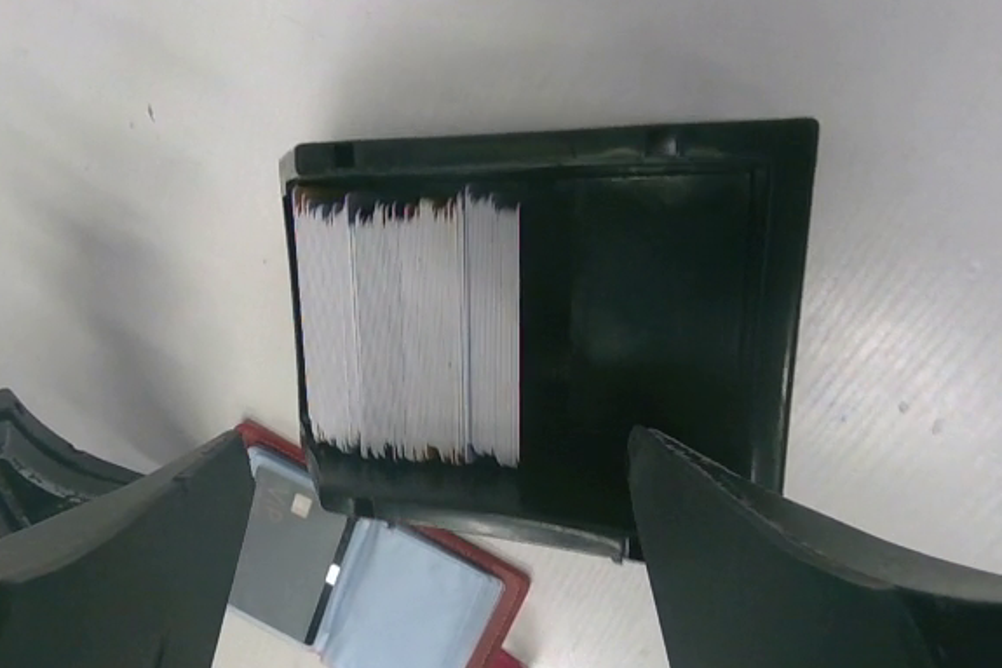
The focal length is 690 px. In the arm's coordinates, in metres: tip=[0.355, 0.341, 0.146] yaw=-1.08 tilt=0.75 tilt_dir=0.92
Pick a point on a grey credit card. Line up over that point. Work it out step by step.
Grey credit card: pixel (295, 541)
Where the gripper would land: (525, 368)
Error right in the picture ≈ -0.131 m
Error up in the picture ≈ -0.112 m
Picture right, in the arm's axes = (cos(yaw), sin(yaw)) = (cos(-1.08), sin(-1.08)) = (0.471, -0.882)
Picture up, in the arm's axes = (-sin(yaw), cos(yaw)) = (0.882, 0.471)
Move = error right × picture right + error up × picture up = -0.131 × (0.471, -0.882) + (-0.112) × (0.882, 0.471) = (-0.160, 0.063) m
New position = tip + move = (0.355, 0.341) + (-0.160, 0.063) = (0.195, 0.404) m
Length of the move = √((-0.160)² + 0.063²) = 0.172 m
Already lined up (within 0.02 m)? 0.172 ≥ 0.02, so no
